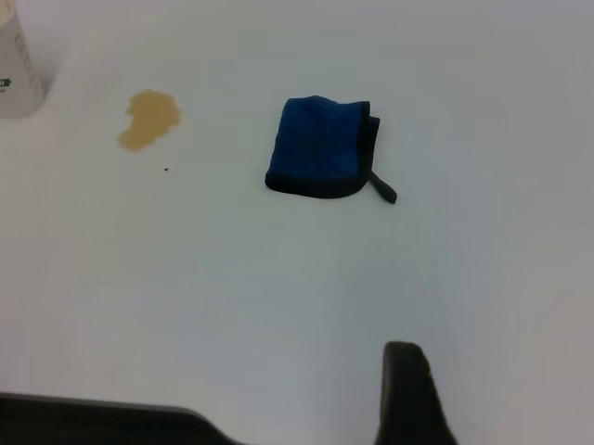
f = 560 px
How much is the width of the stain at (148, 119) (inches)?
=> 3 inches
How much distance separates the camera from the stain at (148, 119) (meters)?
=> 0.64 meters
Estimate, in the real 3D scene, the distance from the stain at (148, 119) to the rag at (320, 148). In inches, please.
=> 8 inches
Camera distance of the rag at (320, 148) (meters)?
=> 0.58 meters
